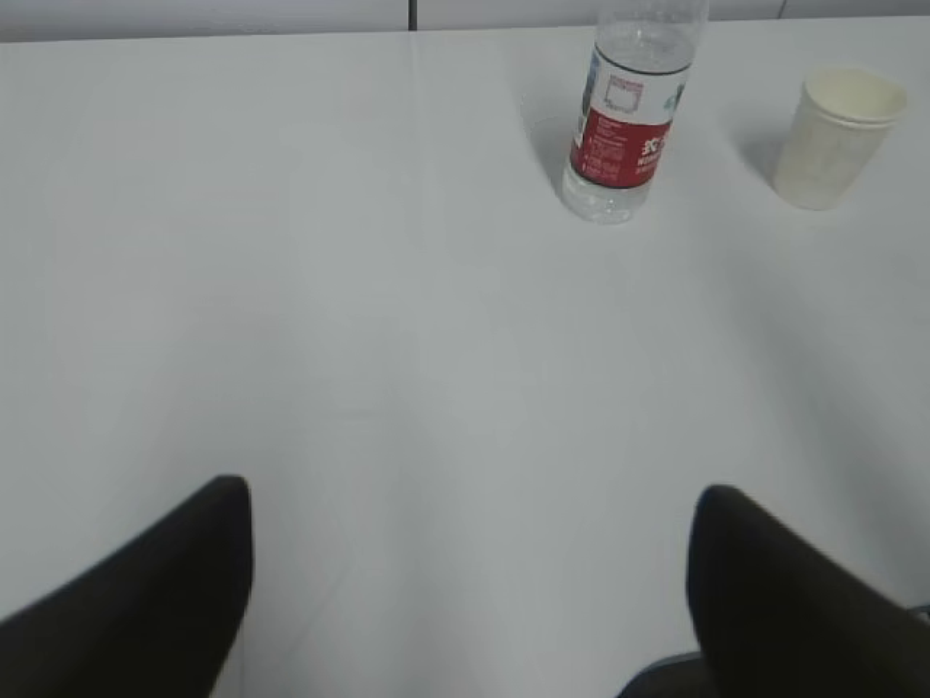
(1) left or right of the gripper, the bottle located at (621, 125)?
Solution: right
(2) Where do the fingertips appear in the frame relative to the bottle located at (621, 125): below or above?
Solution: below
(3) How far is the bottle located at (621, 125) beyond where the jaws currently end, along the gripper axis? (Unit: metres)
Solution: 0.357
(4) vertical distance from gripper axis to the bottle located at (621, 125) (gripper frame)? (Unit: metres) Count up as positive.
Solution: +0.029
